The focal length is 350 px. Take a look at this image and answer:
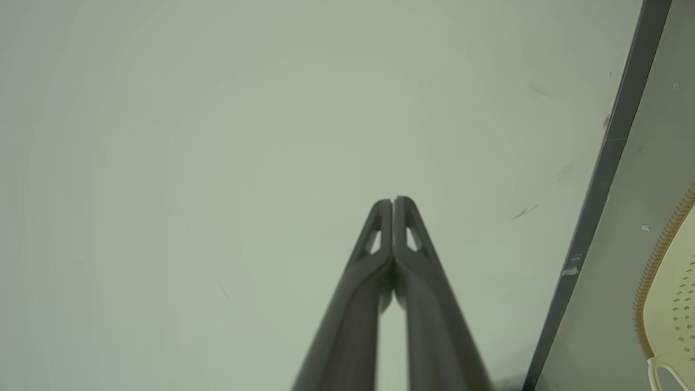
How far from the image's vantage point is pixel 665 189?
1.629 ft

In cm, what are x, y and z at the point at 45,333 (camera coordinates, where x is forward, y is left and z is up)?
(74.0, 62.9, -28.7)

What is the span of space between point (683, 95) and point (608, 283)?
15.58 inches

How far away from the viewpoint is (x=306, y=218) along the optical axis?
2.114 feet

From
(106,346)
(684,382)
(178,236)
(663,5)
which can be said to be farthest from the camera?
(106,346)

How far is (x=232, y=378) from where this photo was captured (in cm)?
92.1

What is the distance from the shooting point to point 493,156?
587mm

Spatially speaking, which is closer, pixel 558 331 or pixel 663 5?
pixel 663 5

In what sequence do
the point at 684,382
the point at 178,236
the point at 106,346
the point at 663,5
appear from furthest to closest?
1. the point at 106,346
2. the point at 178,236
3. the point at 663,5
4. the point at 684,382

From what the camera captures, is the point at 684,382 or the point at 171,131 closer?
the point at 684,382

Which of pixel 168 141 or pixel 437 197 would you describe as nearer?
pixel 168 141

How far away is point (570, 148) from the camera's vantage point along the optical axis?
582 millimetres

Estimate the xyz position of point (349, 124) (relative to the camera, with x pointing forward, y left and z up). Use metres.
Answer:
(0.543, -0.005, 0.110)

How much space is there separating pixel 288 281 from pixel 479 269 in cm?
41.9

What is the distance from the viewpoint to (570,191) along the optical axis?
63.9 centimetres

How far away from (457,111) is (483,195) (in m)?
0.188

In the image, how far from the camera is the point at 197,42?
45.8cm

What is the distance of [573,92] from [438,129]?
0.734 feet

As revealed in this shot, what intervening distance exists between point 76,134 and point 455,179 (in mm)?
591

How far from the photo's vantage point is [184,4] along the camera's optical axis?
1.416 ft

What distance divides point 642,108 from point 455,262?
441mm

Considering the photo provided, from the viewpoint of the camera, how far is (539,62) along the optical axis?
1.623 feet

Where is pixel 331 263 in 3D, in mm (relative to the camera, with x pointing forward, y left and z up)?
(708, 29, -141)
